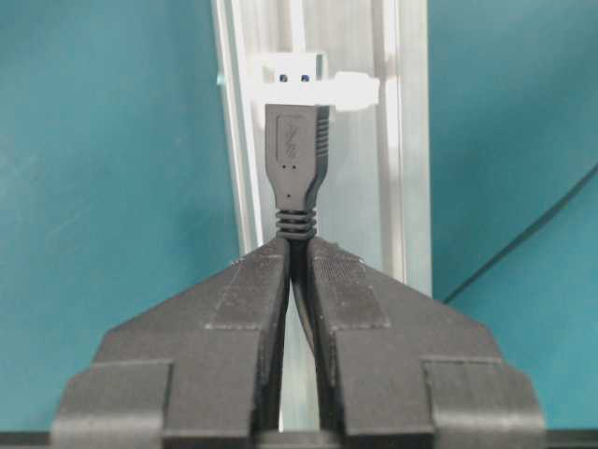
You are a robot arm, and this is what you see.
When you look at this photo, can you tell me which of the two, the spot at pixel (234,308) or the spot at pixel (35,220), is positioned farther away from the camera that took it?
the spot at pixel (35,220)

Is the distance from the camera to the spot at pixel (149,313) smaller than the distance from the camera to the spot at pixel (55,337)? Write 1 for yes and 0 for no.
1

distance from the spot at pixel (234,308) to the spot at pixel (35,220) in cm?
11.0 centimeters

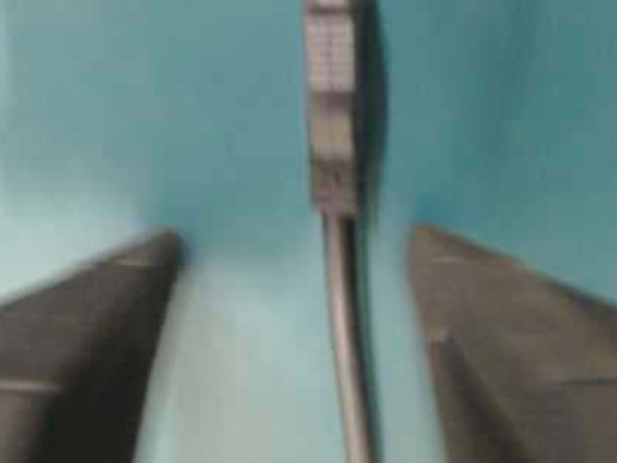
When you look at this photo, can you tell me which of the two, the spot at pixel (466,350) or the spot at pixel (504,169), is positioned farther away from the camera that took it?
the spot at pixel (504,169)

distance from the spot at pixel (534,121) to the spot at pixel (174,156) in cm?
5.5 centimeters

